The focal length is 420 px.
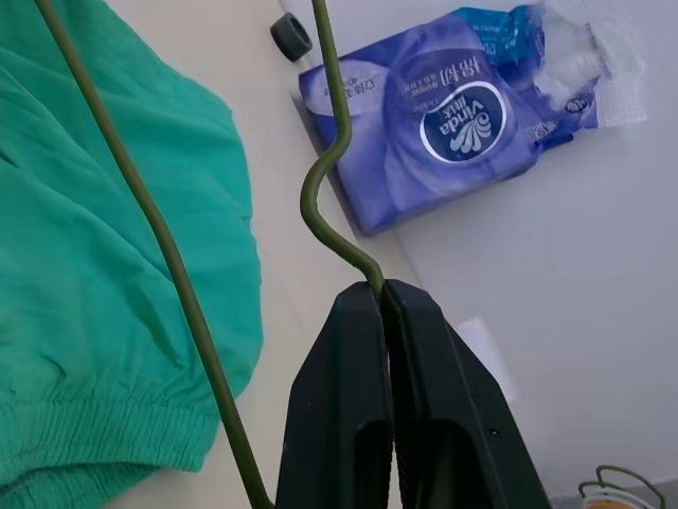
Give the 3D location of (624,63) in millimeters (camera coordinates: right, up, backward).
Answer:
(392, 259, -566)

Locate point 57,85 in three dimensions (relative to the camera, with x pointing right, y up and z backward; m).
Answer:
(-0.156, 0.094, -0.231)

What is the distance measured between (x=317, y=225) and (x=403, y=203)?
45.0 centimetres

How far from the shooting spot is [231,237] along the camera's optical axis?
305 millimetres

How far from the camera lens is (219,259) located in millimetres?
284

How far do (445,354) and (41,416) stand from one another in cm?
15.7

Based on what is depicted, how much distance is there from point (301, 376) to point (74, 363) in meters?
0.139

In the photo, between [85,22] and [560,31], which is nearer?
[85,22]

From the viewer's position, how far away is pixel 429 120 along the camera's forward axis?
554 millimetres

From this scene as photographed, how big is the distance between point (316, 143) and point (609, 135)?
412 millimetres

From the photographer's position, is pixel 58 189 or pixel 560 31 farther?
pixel 560 31

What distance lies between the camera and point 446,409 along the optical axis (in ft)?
0.200

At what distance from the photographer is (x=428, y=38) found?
0.565m

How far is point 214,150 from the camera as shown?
33.7 centimetres

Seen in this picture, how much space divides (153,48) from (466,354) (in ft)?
1.245

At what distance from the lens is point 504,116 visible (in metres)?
0.559

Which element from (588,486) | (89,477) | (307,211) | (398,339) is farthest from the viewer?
(588,486)

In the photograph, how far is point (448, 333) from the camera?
0.245ft

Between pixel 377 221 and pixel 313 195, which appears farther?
pixel 377 221

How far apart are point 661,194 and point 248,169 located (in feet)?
1.837

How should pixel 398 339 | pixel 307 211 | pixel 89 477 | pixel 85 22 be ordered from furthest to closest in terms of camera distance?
pixel 85 22 → pixel 89 477 → pixel 307 211 → pixel 398 339

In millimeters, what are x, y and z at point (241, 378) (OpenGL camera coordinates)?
(-55, -71, -239)

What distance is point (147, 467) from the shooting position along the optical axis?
188 mm
